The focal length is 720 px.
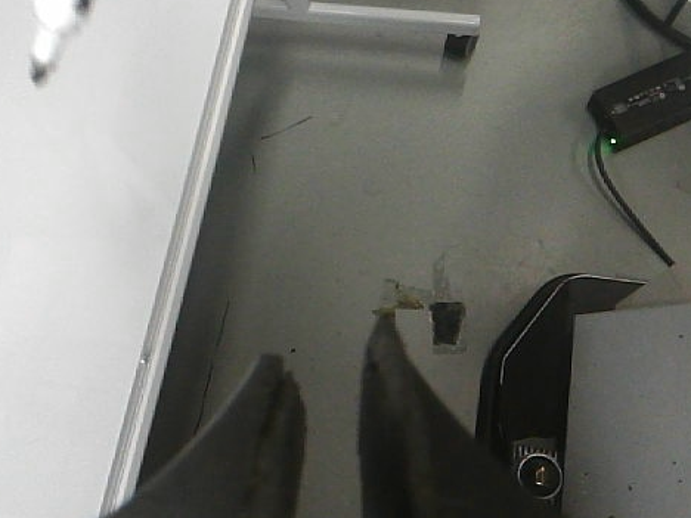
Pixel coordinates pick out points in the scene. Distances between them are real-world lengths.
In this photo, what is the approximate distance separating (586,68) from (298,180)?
1.594ft

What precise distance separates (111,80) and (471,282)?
2.499 ft

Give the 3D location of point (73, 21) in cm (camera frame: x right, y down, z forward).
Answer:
(-7.3, -6.4, 19.3)

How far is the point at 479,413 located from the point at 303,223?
0.384 m

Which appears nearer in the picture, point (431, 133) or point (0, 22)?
point (0, 22)

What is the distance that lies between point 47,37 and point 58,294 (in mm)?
175

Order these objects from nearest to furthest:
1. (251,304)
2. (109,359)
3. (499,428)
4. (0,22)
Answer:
1. (0,22)
2. (109,359)
3. (499,428)
4. (251,304)

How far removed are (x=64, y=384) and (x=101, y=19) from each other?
0.633 ft

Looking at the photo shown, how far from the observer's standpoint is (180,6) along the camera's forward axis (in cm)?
42.6

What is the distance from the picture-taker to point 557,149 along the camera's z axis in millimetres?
1112

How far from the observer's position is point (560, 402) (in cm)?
89.2

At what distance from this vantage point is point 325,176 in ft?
3.746

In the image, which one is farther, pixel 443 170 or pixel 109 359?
pixel 443 170

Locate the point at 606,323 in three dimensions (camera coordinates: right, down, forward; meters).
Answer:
(0.282, 0.070, 0.796)

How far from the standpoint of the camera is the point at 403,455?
9.0 cm

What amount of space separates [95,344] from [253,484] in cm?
32.8

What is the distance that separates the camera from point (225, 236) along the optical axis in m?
1.131

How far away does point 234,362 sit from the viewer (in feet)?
3.531

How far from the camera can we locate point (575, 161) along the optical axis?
1104 mm

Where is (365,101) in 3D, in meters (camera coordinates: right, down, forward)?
(0.032, -0.256, 1.168)

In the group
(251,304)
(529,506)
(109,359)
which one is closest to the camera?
(529,506)

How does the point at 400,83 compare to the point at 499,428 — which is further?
the point at 400,83

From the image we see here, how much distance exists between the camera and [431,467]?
0.278 feet
